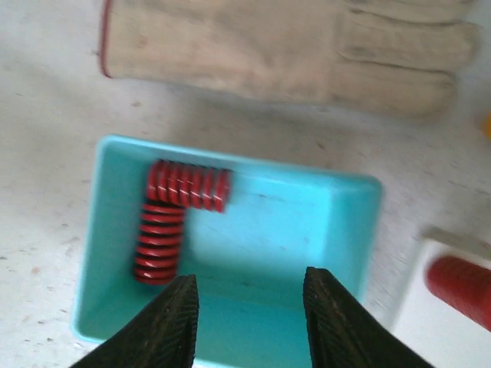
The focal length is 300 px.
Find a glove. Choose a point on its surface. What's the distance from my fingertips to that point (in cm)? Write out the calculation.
Where the fingertips would meet: at (246, 285), depth: about 9.6 cm
Glove: at (386, 57), depth: about 19.0 cm
Forward = object depth - fingertip depth = 19.0 - 9.6 = 9.4 cm
Right of the fingertips: about 9.1 cm
Down from the fingertips: about -11.4 cm
Total distance = sqrt(forward^2 + right^2 + down^2) = sqrt(9.4^2 + 9.1^2 + (-11.4)^2) = 17.4 cm
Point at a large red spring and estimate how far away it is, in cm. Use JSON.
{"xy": [178, 187], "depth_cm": 19.3}
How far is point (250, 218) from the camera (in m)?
0.214
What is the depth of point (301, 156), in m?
0.215
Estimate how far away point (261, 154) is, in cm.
21.6
